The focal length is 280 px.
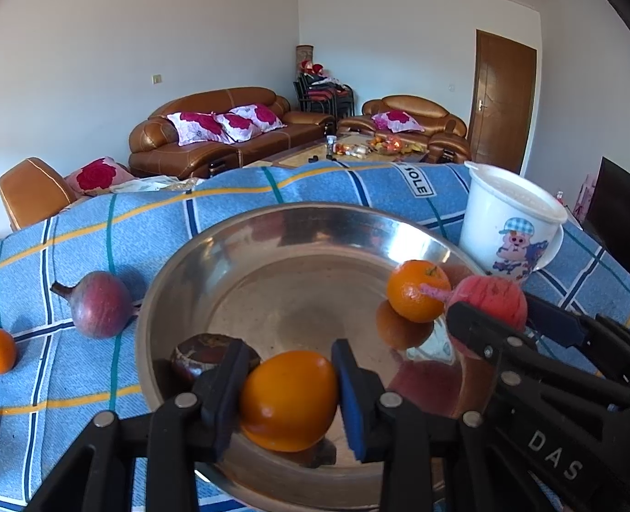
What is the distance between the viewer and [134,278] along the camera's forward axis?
0.192 m

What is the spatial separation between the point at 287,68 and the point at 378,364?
4356 mm

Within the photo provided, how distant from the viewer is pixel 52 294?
164 millimetres

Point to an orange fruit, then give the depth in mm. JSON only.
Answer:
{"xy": [288, 398], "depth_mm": 81}

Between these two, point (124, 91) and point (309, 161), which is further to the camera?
point (124, 91)

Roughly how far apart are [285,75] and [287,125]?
1.314 m

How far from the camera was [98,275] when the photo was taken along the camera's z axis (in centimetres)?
15.2

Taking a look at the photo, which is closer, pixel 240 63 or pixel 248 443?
pixel 248 443

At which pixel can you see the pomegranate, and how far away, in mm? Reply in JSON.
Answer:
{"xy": [492, 297], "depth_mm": 119}

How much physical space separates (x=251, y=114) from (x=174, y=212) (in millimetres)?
2705

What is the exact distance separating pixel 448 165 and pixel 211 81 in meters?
3.087

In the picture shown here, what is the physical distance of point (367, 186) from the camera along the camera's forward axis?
26.4 centimetres

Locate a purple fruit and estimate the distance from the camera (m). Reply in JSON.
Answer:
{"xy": [99, 305], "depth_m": 0.142}

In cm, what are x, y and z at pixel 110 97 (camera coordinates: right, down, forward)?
(-166.2, -139.5, 161.9)

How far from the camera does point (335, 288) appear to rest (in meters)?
0.214

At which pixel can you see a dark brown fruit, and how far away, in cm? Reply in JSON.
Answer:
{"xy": [205, 351], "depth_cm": 12.2}

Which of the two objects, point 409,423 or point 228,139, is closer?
point 409,423

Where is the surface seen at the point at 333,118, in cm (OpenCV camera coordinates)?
(25.7, -173.8, 324.0)

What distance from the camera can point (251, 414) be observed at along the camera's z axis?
80 mm

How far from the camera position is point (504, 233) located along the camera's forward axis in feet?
0.593

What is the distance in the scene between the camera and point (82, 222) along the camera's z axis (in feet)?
0.619

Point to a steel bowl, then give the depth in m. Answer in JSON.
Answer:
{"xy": [297, 229], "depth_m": 0.235}

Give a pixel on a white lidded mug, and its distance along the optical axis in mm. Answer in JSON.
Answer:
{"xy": [513, 229], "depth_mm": 174}
